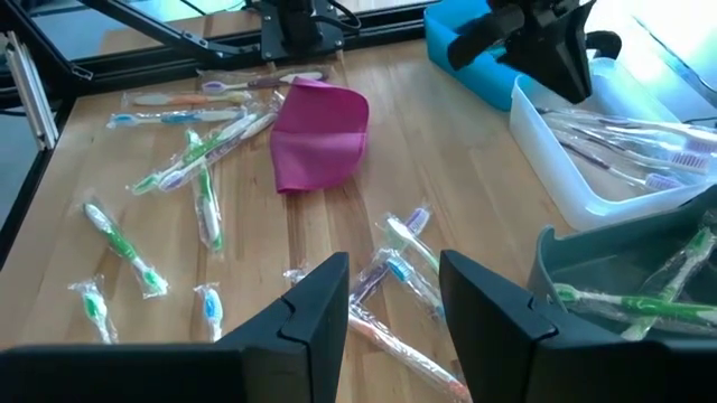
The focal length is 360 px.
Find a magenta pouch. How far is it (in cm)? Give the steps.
Pixel: (319, 133)
Opposite edges: (271, 135), (366, 135)
Apparent size = 366 - 271 = 95 px
Physical size: about 11.9 cm
Depth = focal length * physical size / apparent size = 360 * 11.9 / 95 = 45.1 cm
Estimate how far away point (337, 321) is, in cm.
8.2
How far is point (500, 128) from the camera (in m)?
0.455
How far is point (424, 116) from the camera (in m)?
0.477
